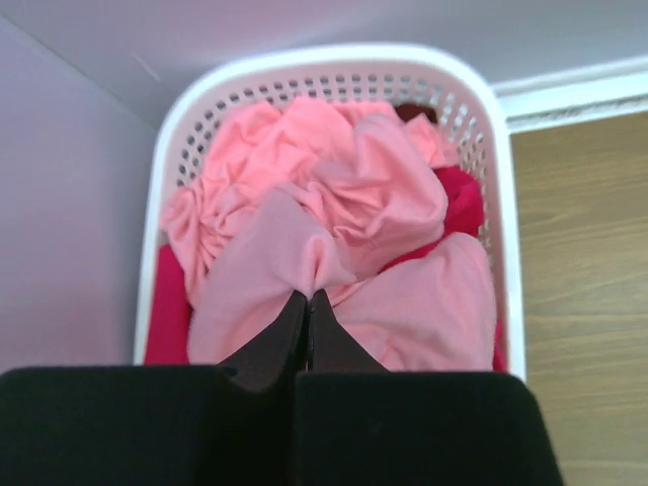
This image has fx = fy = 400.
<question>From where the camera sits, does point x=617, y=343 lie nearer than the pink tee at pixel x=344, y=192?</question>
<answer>No</answer>
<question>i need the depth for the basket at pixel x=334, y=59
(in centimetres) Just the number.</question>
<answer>26.7</answer>
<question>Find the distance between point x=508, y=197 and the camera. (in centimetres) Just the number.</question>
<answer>23.3</answer>
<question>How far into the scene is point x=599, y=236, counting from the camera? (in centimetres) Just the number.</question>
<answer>30.2</answer>
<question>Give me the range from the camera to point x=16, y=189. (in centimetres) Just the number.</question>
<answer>21.9</answer>
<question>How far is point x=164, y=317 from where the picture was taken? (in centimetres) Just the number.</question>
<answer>25.7</answer>
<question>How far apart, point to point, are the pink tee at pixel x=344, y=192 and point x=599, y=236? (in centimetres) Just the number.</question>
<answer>21.7</answer>
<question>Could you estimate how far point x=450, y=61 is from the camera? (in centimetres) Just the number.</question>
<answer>25.2</answer>
